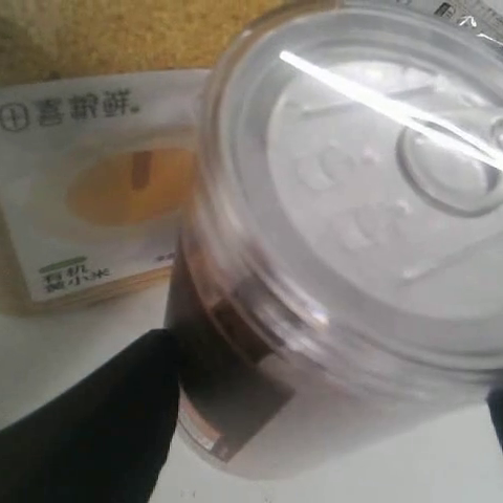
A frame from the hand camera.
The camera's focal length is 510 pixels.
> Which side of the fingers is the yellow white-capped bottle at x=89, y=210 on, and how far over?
left by 6.3 cm
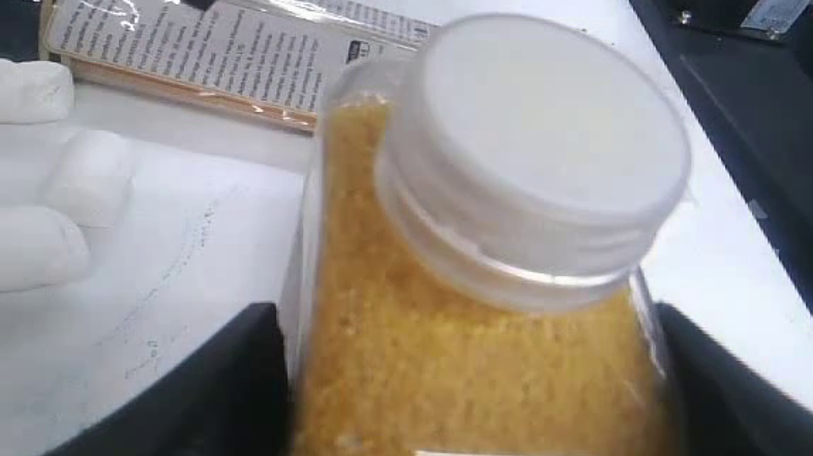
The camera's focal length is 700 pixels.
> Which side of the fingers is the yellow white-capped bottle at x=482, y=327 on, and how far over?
right by 0.2 cm
